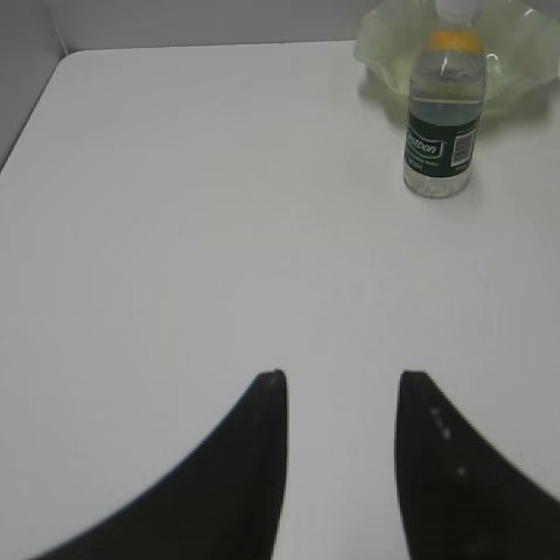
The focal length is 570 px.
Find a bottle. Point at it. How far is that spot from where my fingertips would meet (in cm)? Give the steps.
Where the fingertips would meet: at (338, 410), depth ≈ 12.0 cm
Bottle: at (448, 76), depth ≈ 42.2 cm
Forward = object depth - fingertip depth = 42.2 - 12.0 = 30.2 cm
Right of the fingertips ≈ 8.6 cm
Down from the fingertips ≈ -16.6 cm
Straight-line distance = √(forward² + right² + down²) = √(30.2² + 8.6² + (-16.6)²) = 35.5 cm
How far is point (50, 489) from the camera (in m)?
0.34
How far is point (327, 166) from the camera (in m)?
0.54
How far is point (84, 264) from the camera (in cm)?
45.9
